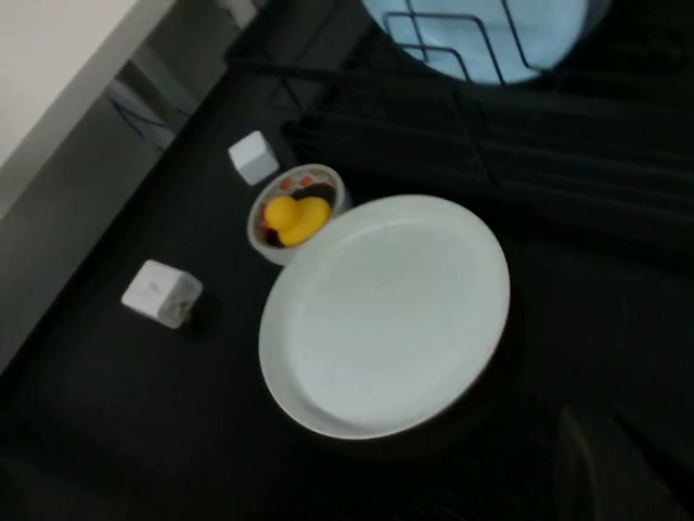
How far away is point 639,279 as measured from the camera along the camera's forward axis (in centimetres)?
40.2

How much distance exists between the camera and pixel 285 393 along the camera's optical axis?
452mm

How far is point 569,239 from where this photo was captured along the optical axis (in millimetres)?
436

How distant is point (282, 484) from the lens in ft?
1.436

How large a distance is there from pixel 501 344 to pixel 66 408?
0.374 metres

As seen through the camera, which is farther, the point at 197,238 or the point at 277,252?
the point at 197,238

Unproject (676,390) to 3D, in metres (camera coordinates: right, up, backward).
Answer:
(0.180, -0.063, -0.361)

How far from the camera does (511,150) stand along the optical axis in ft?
1.567

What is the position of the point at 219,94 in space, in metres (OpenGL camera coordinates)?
(-0.134, 0.192, -0.706)

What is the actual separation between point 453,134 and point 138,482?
1.174 feet

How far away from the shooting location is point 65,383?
583mm

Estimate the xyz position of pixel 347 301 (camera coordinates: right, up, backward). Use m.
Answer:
(0.002, -0.020, -0.488)

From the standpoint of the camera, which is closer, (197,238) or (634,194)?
(634,194)

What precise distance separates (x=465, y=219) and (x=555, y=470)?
184mm

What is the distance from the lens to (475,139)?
50.4cm

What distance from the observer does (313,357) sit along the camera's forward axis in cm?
47.5

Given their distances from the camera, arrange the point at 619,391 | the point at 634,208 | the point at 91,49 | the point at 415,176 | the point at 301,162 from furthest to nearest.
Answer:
1. the point at 91,49
2. the point at 301,162
3. the point at 415,176
4. the point at 634,208
5. the point at 619,391

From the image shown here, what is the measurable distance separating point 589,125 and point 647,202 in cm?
8.0

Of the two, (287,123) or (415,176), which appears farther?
(287,123)

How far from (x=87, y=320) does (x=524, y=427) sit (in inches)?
16.28

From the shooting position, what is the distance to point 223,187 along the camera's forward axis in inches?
24.59

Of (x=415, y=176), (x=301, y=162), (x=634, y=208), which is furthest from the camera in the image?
(x=301, y=162)

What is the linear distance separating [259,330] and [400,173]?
16.8cm
